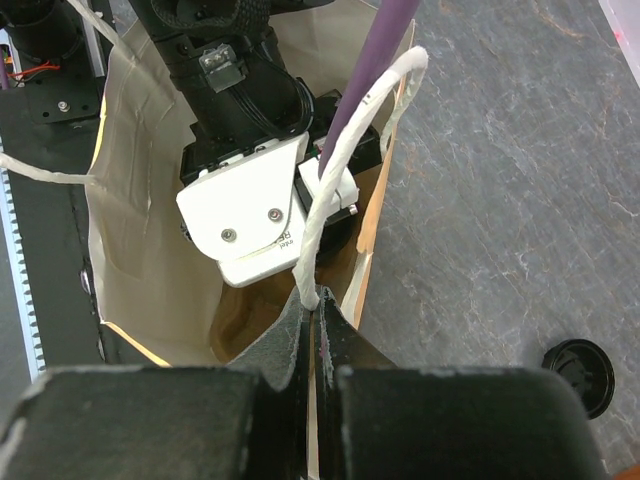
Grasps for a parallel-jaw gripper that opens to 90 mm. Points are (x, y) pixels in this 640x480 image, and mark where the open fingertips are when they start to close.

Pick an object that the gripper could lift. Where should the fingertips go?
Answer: [[549, 376], [590, 336]]

